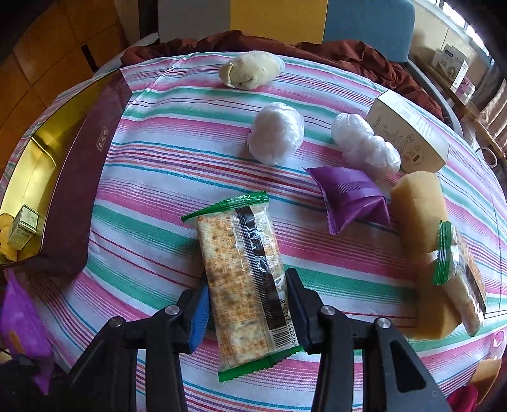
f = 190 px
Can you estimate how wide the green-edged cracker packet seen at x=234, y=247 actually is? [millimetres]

41 millimetres

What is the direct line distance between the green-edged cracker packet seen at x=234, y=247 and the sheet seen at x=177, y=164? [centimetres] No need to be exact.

10 centimetres

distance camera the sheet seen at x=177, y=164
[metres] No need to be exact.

0.16 metres

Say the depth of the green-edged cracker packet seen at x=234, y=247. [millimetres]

106 millimetres

